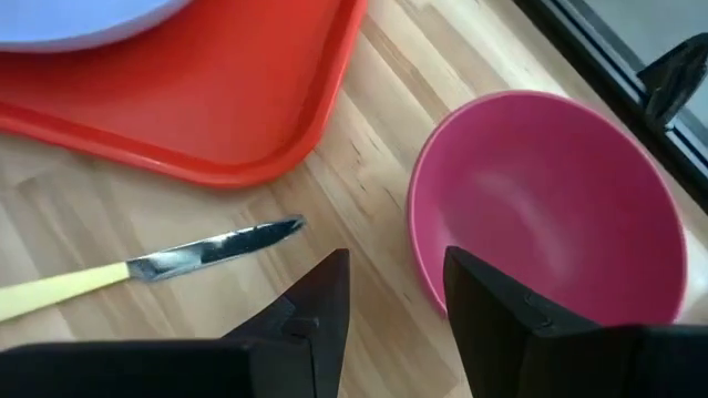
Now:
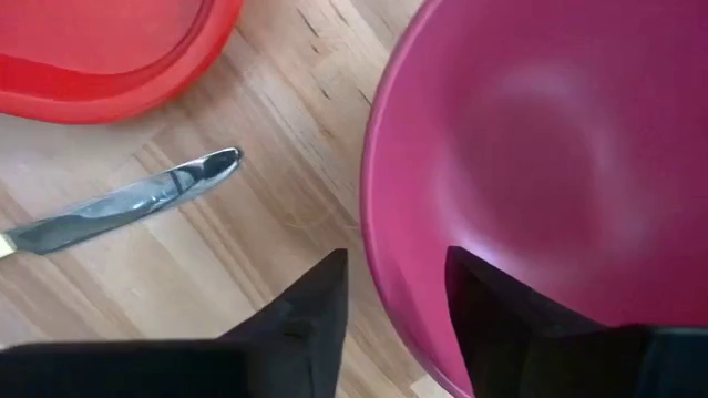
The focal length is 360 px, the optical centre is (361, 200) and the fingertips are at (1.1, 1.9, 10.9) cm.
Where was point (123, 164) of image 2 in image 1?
[222, 221]
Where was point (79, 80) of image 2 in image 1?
[210, 165]
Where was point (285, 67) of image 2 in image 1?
[339, 170]
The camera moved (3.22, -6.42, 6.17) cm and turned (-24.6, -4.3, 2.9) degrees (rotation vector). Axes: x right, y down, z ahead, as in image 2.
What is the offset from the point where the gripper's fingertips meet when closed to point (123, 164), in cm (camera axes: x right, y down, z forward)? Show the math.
Match in image 1: (222, 221)
Lens distortion: small
Without the rotation = (222, 221) rotated by (24.6, 4.3, -2.9) degrees = (242, 68)
Shift in x = 242 − 123 = 119 px
Pixels from centre = 242 − 361 = -119 px
Depth = (focal length × move right − pixels from centre × move ahead) ÷ shift = (360 × 3.22 − (-119) × 6.17) ÷ 119 = (1159.2 − (-734.23)) ÷ 119 = 1893.43 ÷ 119 = 15.9 cm
Right of the camera ≈ -10.7 cm
Down from the camera ≈ -1.6 cm
Offset = (right, down, depth) − fingertips = (-10.7, -1.6, 15.9) − (1.1, 1.9, 10.9) = (-11.8, -3.5, 5.0) cm
Between the fingers? no
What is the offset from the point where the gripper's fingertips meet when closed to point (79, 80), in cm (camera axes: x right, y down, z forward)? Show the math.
Match in image 1: (210, 165)
Lens distortion: small
Without the rotation = (210, 165) rotated by (24.6, 4.3, -2.9) degrees = (216, 3)
Shift in x = 216 − 79 = 137 px
Pixels from centre = 216 − 361 = -145 px
Depth = (focal length × move right − pixels from centre × move ahead) ÷ shift = (360 × 3.22 − (-145) × 6.17) ÷ 137 = (1159.2 − (-894.65)) ÷ 137 = 2053.85 ÷ 137 = 15.0 cm
Right of the camera ≈ -12.0 cm
Down from the camera ≈ -5.1 cm
Offset = (right, down, depth) − fingertips = (-12.0, -5.1, 15.0) − (1.1, 1.9, 10.9) = (-13.1, -7.0, 4.1) cm
Between the fingers? no
